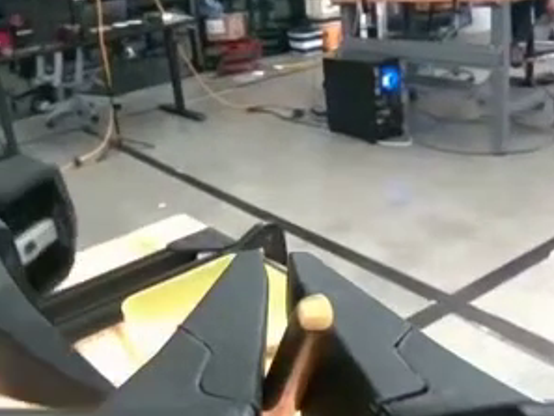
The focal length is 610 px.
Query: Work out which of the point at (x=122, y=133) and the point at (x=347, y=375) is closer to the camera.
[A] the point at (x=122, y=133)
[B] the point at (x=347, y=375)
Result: B
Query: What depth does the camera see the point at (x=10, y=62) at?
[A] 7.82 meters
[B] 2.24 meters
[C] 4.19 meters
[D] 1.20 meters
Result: C
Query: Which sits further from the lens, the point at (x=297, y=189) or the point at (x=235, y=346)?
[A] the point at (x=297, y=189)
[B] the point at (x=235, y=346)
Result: A
